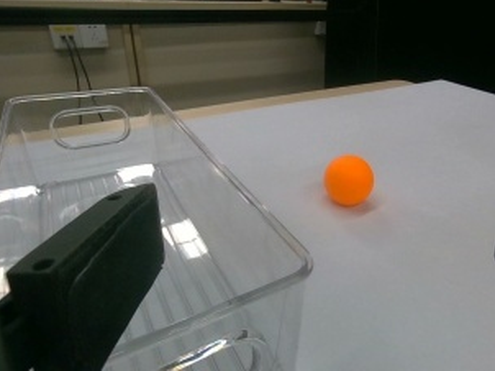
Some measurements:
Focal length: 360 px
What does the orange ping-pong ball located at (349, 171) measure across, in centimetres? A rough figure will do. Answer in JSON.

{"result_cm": 4}

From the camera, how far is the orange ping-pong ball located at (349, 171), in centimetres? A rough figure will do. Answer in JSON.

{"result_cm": 27}

